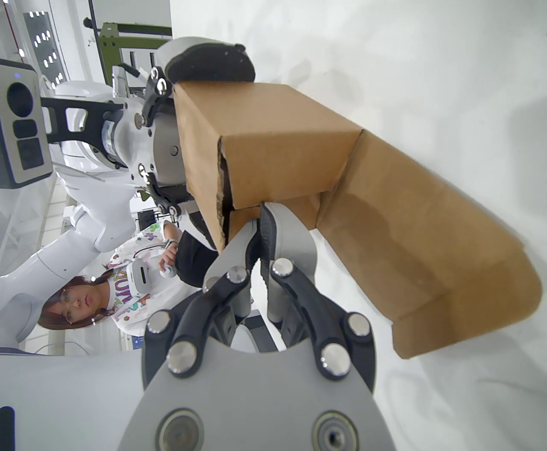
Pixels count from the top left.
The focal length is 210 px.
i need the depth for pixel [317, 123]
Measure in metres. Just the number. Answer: 0.102
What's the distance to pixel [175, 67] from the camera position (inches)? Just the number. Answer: 4.1
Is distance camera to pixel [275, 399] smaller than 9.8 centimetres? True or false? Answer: True.
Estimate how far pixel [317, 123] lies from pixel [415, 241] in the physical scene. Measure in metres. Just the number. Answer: 0.074
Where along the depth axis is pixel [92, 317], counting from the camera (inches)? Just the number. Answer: 29.6
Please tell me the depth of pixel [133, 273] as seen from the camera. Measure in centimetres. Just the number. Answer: 82.7
